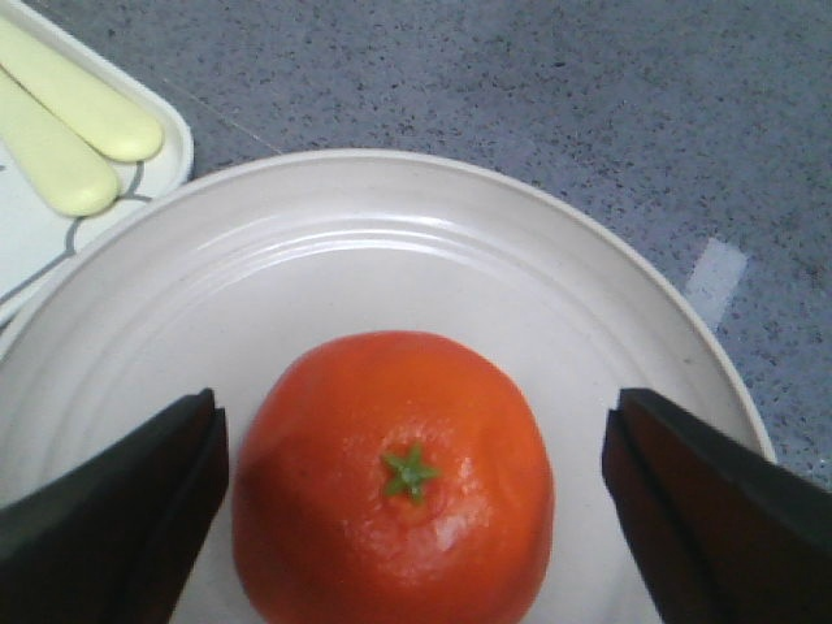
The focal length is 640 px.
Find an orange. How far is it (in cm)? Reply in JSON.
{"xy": [394, 486], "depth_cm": 11.7}
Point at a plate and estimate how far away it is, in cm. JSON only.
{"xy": [269, 259], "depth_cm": 19.0}
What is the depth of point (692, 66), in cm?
30.0
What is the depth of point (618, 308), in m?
0.20
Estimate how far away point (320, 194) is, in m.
0.19
